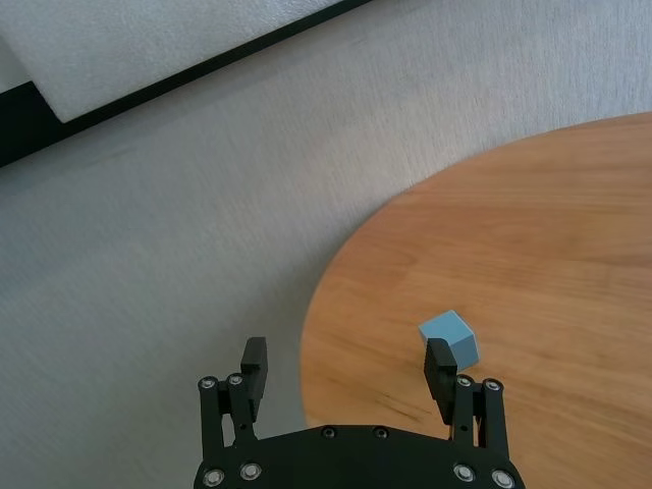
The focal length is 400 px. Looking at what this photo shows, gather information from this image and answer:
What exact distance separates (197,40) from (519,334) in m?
0.39

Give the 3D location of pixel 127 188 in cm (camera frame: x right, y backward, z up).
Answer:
(-21.5, -44.3, 6.7)

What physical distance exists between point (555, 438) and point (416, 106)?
0.42 m

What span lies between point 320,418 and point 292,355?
312mm

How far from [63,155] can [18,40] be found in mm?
107

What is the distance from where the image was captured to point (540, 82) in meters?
0.58

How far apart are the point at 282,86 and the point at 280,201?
138mm

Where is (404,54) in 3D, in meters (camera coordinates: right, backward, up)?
(0.104, -0.494, 0.241)

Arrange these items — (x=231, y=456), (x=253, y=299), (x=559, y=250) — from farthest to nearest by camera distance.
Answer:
(x=253, y=299)
(x=559, y=250)
(x=231, y=456)

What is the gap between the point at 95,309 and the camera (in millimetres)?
482

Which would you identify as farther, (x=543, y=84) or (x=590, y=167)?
(x=543, y=84)

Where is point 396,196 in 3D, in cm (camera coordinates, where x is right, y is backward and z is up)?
(10.7, -56.6, 7.4)

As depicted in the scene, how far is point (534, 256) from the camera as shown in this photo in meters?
0.37

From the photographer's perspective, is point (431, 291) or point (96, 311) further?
point (96, 311)

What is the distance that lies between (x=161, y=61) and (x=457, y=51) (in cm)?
36.7

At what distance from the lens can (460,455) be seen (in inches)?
4.00

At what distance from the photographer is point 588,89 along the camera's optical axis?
24.11 inches

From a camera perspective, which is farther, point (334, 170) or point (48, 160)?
point (334, 170)

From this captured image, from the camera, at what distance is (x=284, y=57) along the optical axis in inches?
17.64

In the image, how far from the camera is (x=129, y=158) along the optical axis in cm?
43.2

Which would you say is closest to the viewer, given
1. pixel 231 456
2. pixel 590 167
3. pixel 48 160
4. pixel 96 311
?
pixel 231 456

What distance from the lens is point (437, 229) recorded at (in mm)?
459

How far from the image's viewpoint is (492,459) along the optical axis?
0.10 m
